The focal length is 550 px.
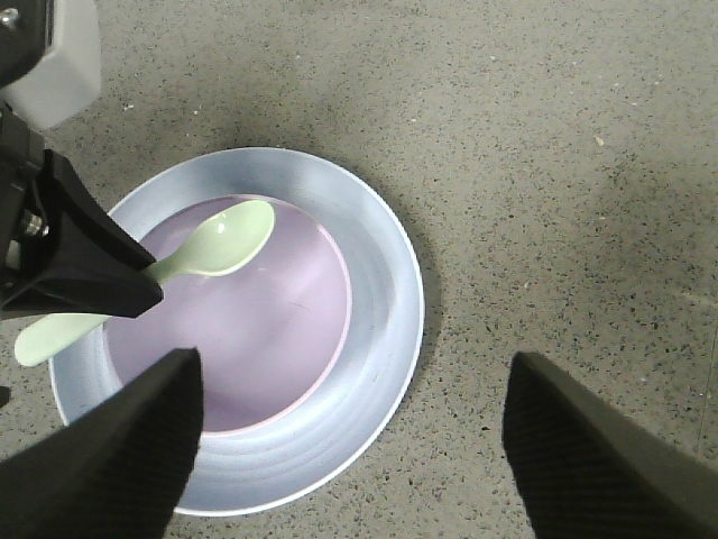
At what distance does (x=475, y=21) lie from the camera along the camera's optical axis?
0.452 metres

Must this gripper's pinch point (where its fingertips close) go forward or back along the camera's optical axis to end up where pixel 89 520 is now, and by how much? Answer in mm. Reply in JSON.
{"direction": "back", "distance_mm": 50}

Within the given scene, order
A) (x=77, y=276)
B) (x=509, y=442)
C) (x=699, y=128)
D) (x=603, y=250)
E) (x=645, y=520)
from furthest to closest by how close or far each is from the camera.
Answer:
1. (x=699, y=128)
2. (x=603, y=250)
3. (x=77, y=276)
4. (x=509, y=442)
5. (x=645, y=520)

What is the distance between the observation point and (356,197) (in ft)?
1.186

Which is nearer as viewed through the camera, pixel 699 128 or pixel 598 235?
pixel 598 235

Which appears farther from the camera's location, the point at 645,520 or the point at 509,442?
the point at 509,442

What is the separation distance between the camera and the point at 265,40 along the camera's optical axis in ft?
1.516

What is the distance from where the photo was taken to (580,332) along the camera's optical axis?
1.105 feet

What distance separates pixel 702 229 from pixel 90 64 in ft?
1.171

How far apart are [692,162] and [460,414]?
0.767 ft

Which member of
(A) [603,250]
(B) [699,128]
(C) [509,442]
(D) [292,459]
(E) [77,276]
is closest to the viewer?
(C) [509,442]

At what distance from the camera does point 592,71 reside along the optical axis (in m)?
0.419

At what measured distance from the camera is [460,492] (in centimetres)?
30.6

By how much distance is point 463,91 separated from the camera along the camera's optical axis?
0.422m

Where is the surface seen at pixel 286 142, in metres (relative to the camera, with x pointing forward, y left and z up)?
(0.416, 0.055, 0.079)

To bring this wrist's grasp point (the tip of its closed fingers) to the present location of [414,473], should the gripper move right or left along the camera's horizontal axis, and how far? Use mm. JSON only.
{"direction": "right", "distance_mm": 30}

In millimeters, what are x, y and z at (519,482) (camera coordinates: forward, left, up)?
(113, -32, -47)

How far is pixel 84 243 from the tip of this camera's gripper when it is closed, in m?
0.156

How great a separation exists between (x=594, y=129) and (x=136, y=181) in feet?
1.091

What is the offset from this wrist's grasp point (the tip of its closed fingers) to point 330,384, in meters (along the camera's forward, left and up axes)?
(0.209, 0.017, -0.051)

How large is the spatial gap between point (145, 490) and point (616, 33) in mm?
462

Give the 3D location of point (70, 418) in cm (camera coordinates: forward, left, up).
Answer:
(31.6, 16.3, -9.6)

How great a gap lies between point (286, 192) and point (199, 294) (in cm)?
8.9

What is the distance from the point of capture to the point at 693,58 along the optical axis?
416mm

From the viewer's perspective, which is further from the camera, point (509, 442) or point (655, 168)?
point (655, 168)

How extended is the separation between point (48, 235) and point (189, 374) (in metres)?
0.140

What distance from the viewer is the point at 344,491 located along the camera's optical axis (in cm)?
31.1
